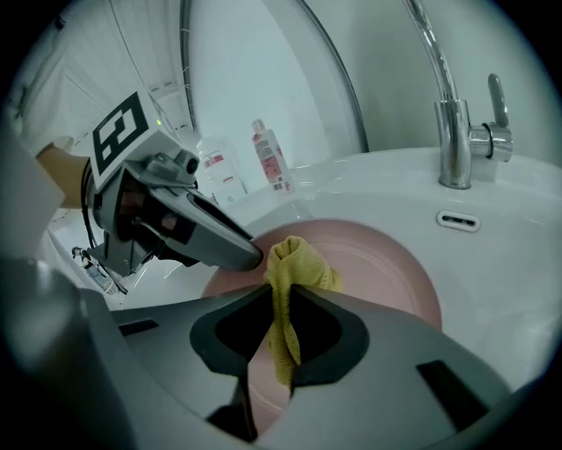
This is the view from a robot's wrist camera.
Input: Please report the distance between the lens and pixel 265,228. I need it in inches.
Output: 11.0 inches or so.
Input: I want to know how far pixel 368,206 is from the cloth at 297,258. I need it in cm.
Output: Around 14.7 centimetres.
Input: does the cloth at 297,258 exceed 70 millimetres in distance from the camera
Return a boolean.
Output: True
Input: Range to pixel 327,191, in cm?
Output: About 23.7 centimetres.
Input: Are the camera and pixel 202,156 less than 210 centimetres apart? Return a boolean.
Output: True
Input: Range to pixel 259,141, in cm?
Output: 30.5 centimetres or so.
